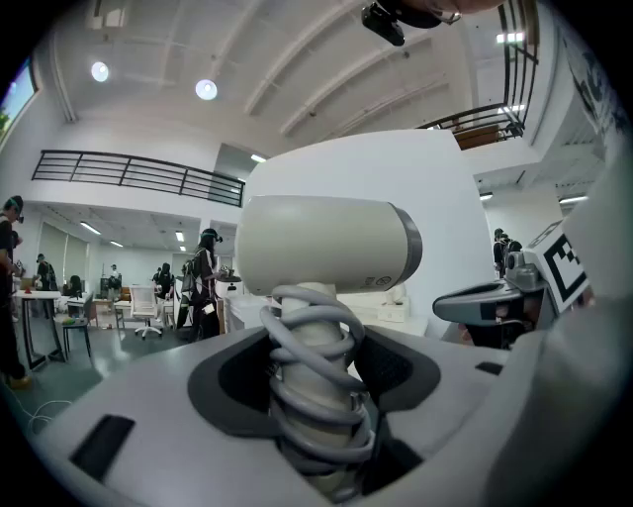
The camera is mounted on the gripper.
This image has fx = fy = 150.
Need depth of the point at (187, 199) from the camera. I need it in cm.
267.9 cm
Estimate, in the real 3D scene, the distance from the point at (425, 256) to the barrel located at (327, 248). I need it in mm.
1043 mm
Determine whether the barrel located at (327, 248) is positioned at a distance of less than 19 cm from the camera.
Yep
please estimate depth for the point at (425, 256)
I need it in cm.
85.7 cm
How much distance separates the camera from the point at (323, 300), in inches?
3.5 in
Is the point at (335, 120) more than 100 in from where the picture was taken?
Yep
